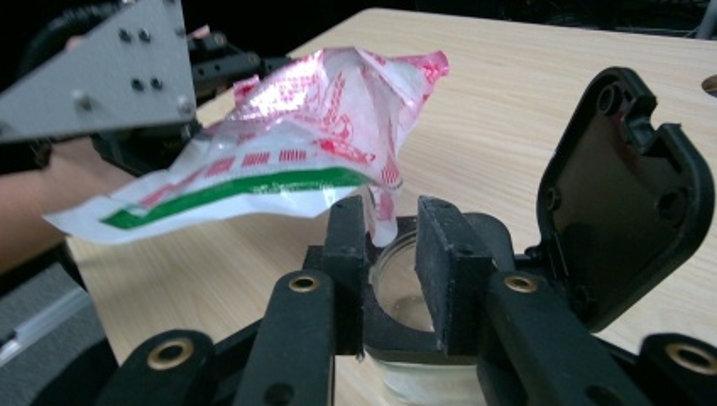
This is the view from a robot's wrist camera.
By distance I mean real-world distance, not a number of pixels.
* **direct distance point (159, 252)–point (528, 251):** 12.7 inches
* **point (70, 310)/point (159, 252) closer to camera:** Point (159, 252)
* **point (474, 195) camera range:** 12.1 inches
* **depth to point (98, 271):** 13.8 inches
